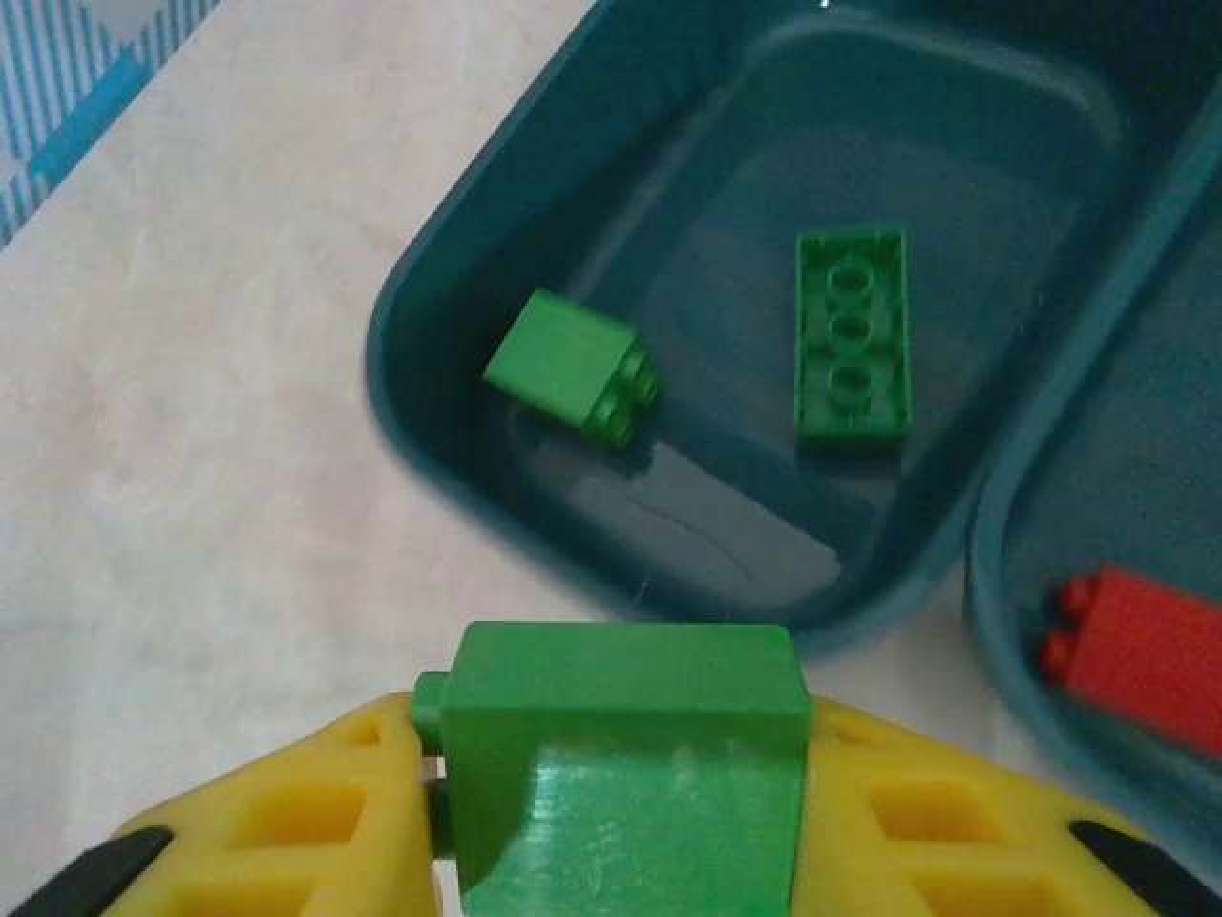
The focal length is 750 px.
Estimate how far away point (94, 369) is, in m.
0.328
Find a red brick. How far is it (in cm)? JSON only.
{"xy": [1146, 652], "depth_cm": 17.9}
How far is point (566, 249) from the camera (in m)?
0.267
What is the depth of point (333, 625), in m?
0.259
